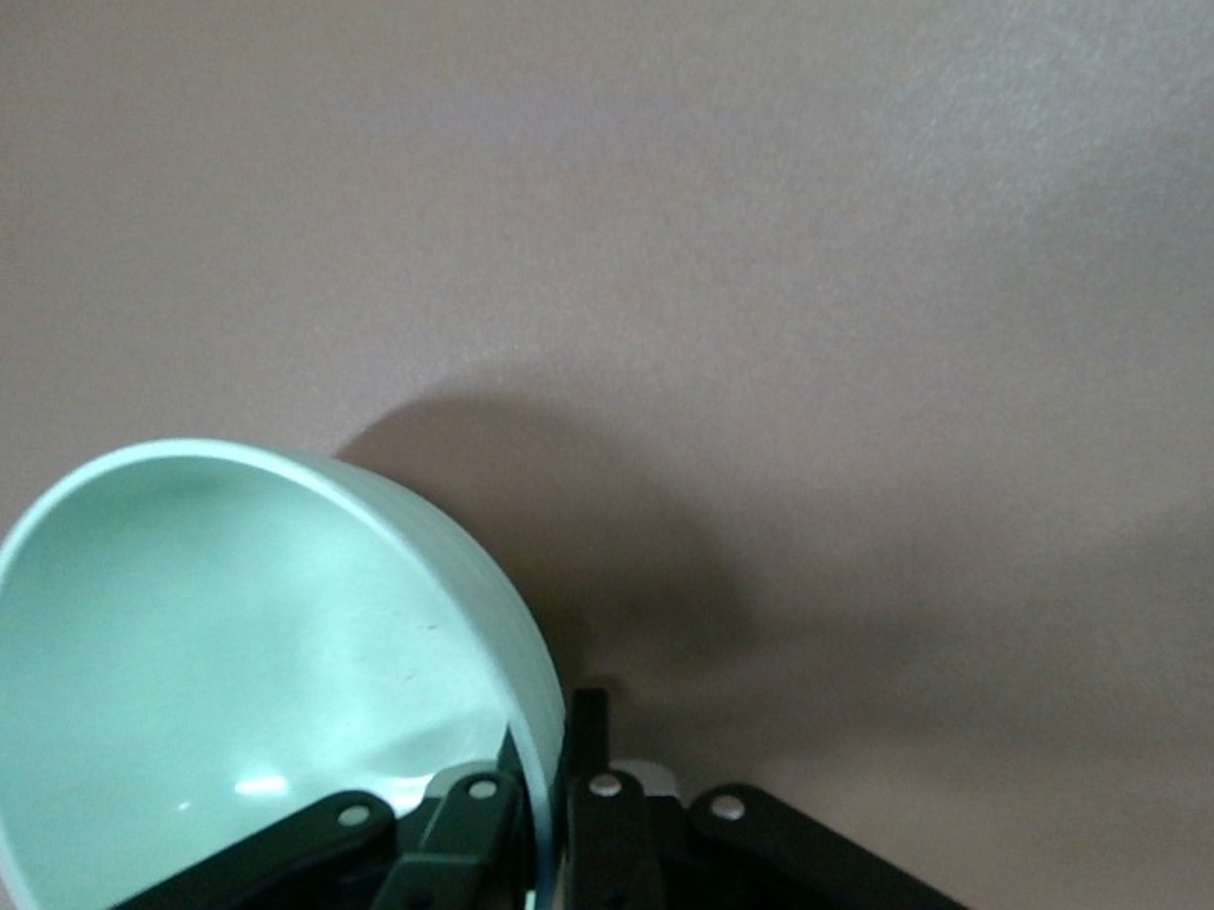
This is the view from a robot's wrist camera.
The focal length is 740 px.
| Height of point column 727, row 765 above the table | 0.0 cm |
